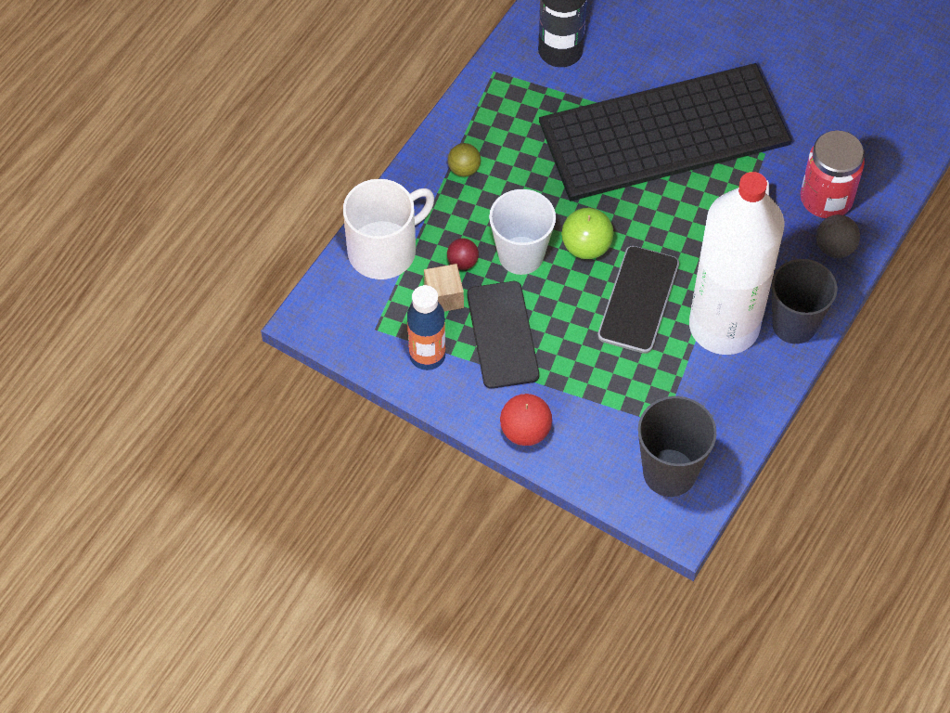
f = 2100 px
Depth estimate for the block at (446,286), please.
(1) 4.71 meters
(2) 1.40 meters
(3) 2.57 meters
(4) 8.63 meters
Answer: 3
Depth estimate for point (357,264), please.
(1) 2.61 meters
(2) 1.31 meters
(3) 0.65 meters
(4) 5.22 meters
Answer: 1
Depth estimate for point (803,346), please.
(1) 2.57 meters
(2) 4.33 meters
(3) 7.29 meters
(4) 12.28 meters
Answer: 1
